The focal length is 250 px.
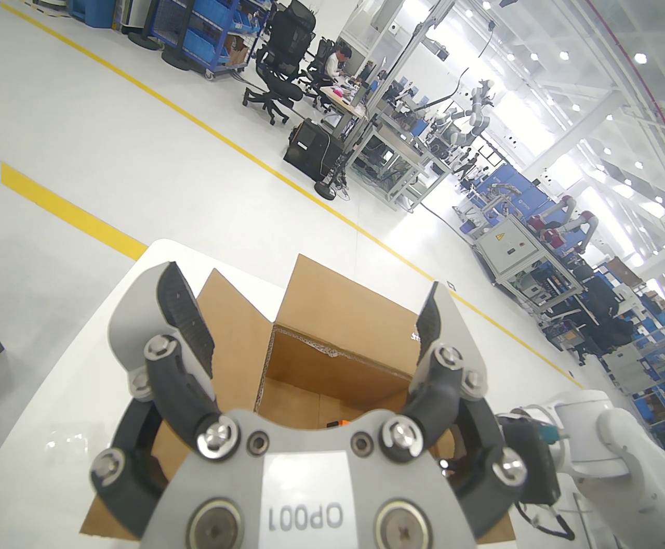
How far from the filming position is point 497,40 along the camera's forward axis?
16.323 ft

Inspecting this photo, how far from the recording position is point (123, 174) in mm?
1440

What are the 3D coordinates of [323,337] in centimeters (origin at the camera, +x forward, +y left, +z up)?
(36.8, -1.1, -9.6)

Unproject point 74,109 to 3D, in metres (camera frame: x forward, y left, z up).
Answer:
(1.513, 1.625, 1.086)

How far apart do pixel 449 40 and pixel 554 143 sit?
3.431 metres

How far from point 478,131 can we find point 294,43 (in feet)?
10.043

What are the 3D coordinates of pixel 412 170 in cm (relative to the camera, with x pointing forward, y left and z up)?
(360.2, -140.2, 148.1)

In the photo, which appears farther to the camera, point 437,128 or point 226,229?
point 437,128

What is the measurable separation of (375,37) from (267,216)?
5555mm

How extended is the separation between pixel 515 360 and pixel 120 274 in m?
3.854

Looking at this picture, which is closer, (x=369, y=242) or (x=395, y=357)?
(x=395, y=357)

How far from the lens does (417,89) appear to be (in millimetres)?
4859

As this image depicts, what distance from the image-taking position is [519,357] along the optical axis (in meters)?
2.968

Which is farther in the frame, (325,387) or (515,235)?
(515,235)

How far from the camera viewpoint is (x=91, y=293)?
3.287 feet

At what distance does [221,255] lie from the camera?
150.0 cm

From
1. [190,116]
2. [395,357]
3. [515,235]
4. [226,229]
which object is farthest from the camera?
[515,235]

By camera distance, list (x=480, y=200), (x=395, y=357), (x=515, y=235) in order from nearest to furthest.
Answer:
(x=395, y=357)
(x=515, y=235)
(x=480, y=200)

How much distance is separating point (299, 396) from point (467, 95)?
21.013ft

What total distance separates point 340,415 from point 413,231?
11.530 ft

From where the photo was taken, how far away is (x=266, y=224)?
6.176 feet

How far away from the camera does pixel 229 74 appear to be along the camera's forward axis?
11.307ft

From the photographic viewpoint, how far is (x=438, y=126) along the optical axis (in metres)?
4.141
